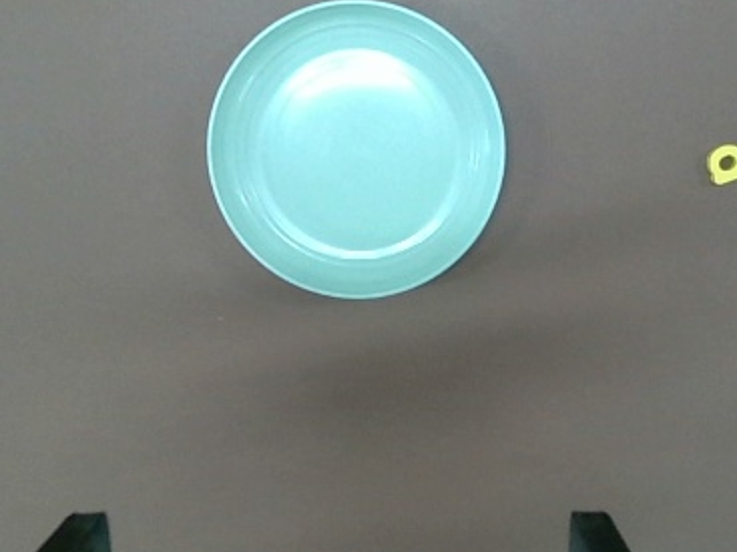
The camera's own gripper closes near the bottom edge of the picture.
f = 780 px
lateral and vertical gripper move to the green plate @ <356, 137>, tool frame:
left 1.5 cm, up 9.6 cm
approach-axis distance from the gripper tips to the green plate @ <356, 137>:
38.0 cm
